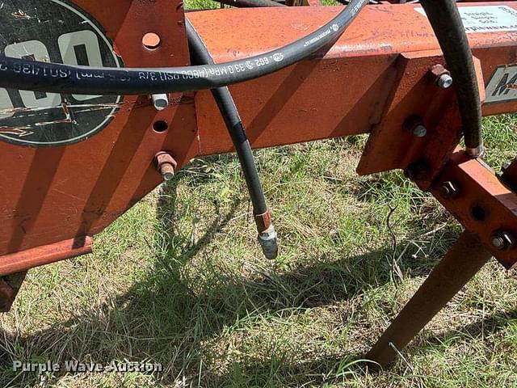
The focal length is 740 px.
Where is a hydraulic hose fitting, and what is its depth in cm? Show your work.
Position in the image: (266, 235)
Edge pixels: (262, 214), (272, 259)
Span in the image = √((272 − 262)² + (259 − 214)²) = 46 px
Real span ≈ 6.8 cm
Distance = focal length × real span / span in the image = 740 × 6.8 / 46 = 109.4 cm
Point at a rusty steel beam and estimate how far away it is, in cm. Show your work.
Position in the image: (431, 297)
Edge pixels: (375, 361), (480, 242)
Span in the image = √((480 − 375)² + (361 − 242)²) = 159 px
Real span ≈ 28.5 cm
Distance = focal length × real span / span in the image = 740 × 28.5 / 159 = 132.6 cm
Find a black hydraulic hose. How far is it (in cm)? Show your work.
Position in the image: (240, 148)
Edge pixels: (187, 20), (275, 256)
Span in the image = √((275 − 187)² + (256 − 20)²) = 252 px
Real span ≈ 33.8 cm
Distance = focal length × real span / span in the image = 740 × 33.8 / 252 = 99.3 cm
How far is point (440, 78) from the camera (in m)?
1.05
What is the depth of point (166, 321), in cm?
170.2
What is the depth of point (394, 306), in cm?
175.2
